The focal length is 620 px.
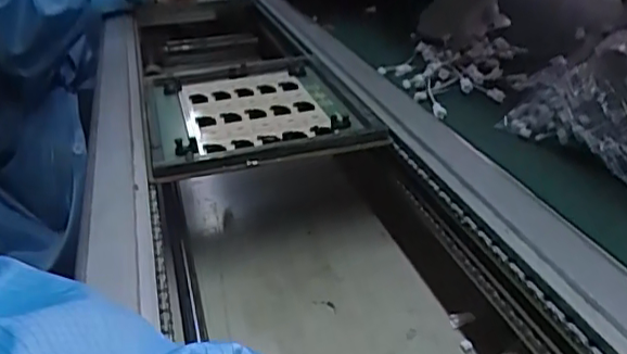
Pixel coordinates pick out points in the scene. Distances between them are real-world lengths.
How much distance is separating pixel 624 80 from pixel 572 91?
3.7 centimetres

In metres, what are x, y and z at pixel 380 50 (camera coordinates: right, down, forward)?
(0.109, -0.206, 1.011)

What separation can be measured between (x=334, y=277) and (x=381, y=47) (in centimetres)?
55.9

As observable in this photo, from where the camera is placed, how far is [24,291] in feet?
1.05

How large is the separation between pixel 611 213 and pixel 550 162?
88mm

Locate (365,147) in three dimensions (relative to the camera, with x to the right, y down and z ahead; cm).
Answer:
(4.6, -2.6, 54.8)

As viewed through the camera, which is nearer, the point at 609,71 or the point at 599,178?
the point at 599,178

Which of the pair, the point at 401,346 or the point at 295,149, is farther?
the point at 295,149

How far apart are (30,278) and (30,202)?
0.89 meters

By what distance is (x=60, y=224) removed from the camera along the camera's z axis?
3.846 ft

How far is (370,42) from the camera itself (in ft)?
3.25

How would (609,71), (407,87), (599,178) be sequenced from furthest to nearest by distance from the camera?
(407,87)
(609,71)
(599,178)

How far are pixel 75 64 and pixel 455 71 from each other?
27.06 inches

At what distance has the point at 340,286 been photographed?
1.758 ft

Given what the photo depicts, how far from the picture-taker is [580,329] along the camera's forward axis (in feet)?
1.06

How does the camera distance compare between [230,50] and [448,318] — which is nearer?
[448,318]

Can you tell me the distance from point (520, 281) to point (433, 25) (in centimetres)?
48.8

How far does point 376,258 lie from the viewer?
1.925 ft

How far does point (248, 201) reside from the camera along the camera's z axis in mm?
679

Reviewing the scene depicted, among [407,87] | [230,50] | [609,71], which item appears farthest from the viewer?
[230,50]

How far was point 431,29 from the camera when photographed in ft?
2.60

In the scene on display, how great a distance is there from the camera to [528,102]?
0.52 meters

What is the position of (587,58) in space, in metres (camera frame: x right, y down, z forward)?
(0.220, -0.095, 0.498)
